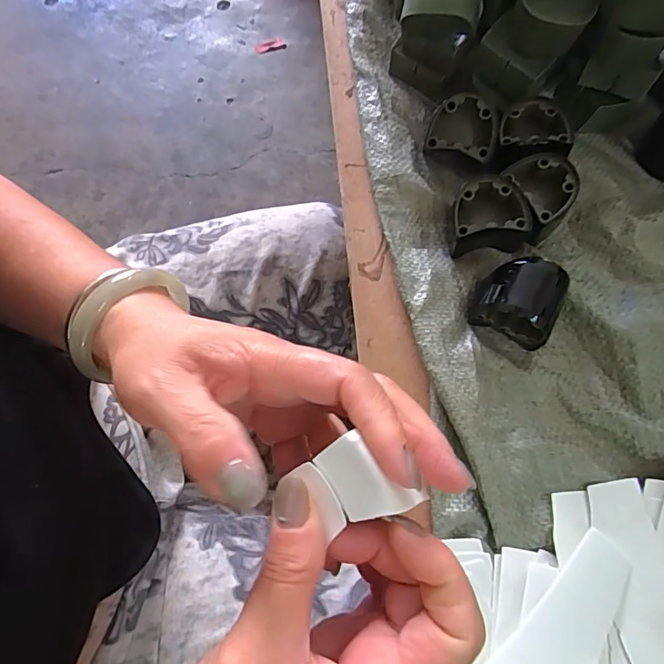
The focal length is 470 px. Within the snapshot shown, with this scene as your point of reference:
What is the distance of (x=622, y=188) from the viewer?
1.030ft

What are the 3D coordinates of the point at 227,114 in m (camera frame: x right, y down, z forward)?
(-0.273, -0.567, 1.217)

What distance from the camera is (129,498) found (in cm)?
33.1

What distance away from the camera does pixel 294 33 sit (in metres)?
1.298

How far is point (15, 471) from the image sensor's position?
0.246 m

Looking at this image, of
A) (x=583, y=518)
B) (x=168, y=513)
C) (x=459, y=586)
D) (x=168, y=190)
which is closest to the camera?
(x=459, y=586)

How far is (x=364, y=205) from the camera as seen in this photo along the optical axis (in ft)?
1.065

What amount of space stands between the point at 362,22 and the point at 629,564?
0.405m

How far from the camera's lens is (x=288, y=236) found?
44.9cm

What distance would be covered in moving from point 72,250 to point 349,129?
20.7cm

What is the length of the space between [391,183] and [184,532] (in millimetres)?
323

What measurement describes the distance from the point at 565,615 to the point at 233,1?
63.44 inches

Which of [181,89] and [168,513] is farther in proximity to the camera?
[181,89]

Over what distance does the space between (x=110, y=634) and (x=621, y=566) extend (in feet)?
1.042

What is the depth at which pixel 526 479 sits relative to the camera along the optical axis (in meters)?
0.261

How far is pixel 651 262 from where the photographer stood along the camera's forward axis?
0.938ft

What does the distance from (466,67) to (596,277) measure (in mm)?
170

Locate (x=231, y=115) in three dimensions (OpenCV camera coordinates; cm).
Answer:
(-26.0, -56.2, 121.3)

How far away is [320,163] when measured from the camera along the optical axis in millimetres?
1172

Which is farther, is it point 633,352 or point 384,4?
point 384,4

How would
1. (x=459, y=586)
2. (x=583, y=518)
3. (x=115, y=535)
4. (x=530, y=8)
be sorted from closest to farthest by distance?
(x=459, y=586), (x=583, y=518), (x=530, y=8), (x=115, y=535)

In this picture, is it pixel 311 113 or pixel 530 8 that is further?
pixel 311 113

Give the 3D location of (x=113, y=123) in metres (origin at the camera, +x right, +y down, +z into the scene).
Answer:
(-0.560, -0.535, 1.199)
